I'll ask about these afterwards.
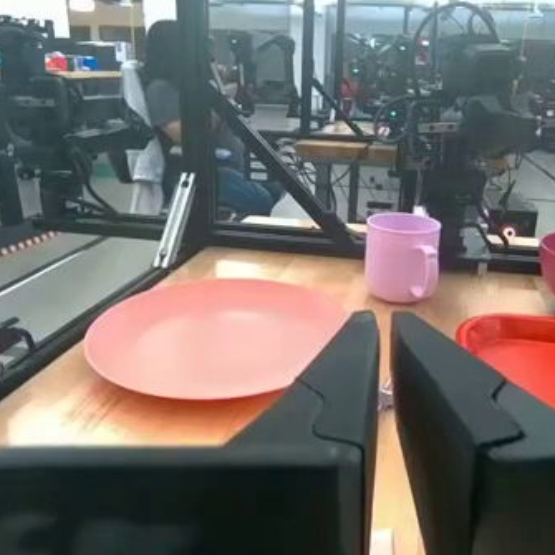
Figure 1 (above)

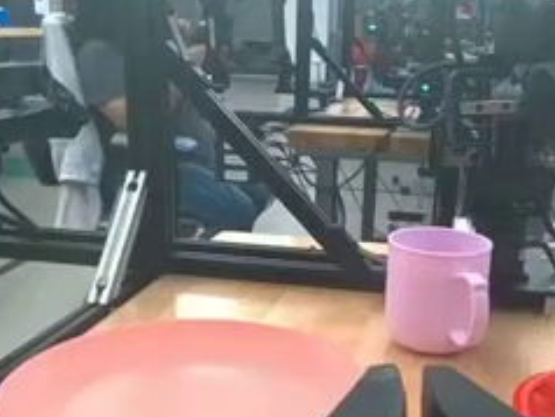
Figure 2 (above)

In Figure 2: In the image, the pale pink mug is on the right.
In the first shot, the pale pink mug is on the right.
